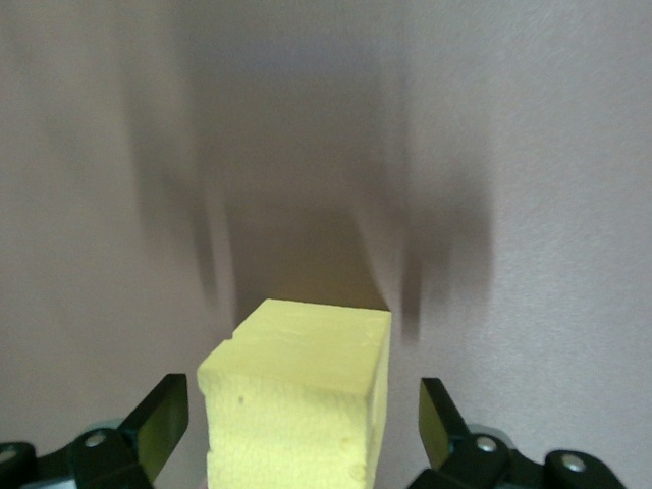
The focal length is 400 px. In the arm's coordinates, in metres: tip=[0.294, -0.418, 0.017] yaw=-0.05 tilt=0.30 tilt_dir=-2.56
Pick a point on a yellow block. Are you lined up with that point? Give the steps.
Yellow block: at (295, 387)
Where the gripper would land: (304, 398)
Offset right in the image ≈ 0.010 m (as if seen from straight overhead; perspective puts the point's pixel left of the landing spot)
Offset up in the image ≈ 0.030 m
Image right, in the arm's axes = (cos(yaw), sin(yaw)) = (cos(-0.05), sin(-0.05)) = (0.999, -0.050)
Image up, in the arm's axes = (-sin(yaw), cos(yaw)) = (0.050, 0.999)
Move = offset right · image right + offset up · image up = 0.010 · (0.999, -0.050) + 0.030 · (0.050, 0.999) = (0.011, 0.029) m
Target = tip + move = (0.294, -0.418) + (0.011, 0.029) = (0.305, -0.389) m
Distance to move = √(0.011² + 0.029²) = 0.031 m
Lined up (within 0.02 m)? 0.031 ≥ 0.02, so no
